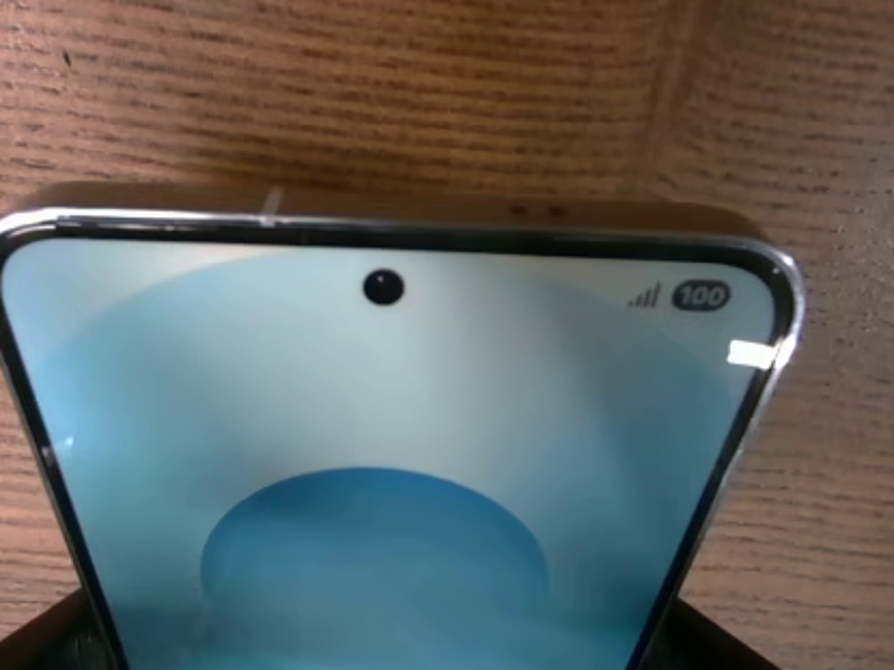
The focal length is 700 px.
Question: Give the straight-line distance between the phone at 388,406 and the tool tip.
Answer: That's about 4.2cm.

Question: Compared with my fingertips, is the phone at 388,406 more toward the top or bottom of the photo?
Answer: The phone at 388,406 is closer to the top edge than the fingertips.

